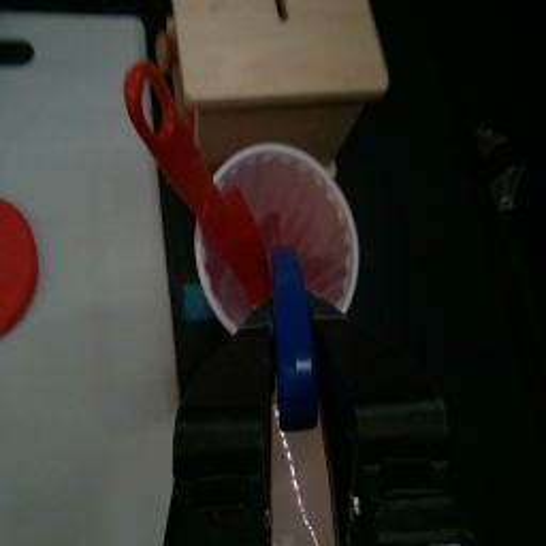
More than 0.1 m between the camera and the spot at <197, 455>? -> no
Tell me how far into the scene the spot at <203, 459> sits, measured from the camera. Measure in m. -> Looks like 0.072 m.
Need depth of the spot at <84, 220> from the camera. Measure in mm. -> 270 mm or so.
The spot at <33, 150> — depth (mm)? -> Close to 274 mm.
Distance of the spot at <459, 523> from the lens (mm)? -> Its depth is about 65 mm.
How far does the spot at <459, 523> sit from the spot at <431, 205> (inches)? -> Best guess: 13.7 in.
